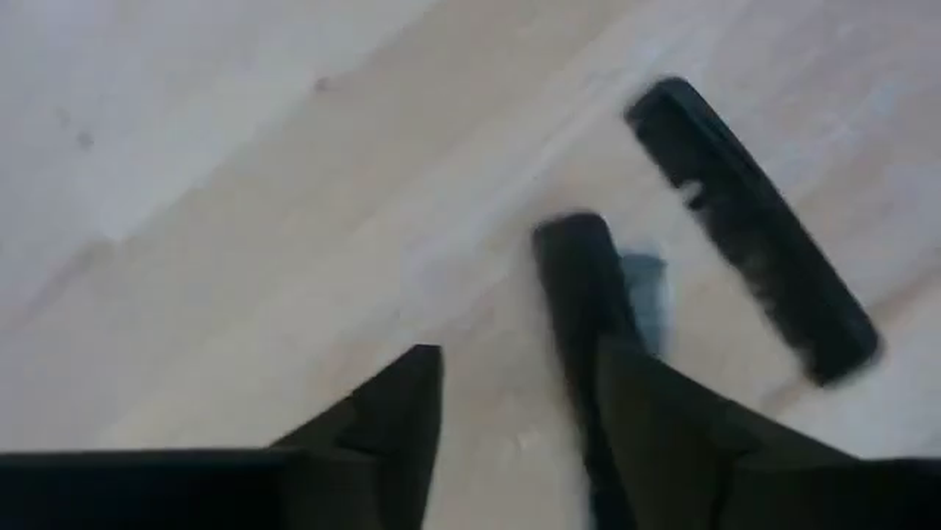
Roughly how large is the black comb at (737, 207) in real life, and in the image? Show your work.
Physical size ≈ 12.9 cm
Edges: (651, 87), (855, 370)
Apparent size = √((855 - 651)² + (370 - 87)²) = 349 px
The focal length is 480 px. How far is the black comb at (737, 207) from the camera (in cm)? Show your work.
Depth = focal length · physical size / apparent size = 480 · 12.9 / 349 = 17.7 cm
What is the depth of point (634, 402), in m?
0.085
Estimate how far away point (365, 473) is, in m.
0.055
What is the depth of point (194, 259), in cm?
16.6
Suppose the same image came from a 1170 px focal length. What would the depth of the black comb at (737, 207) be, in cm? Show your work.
Depth = focal length · physical size / apparent size = 1170 · 12.9 / 349 = 43.2 cm
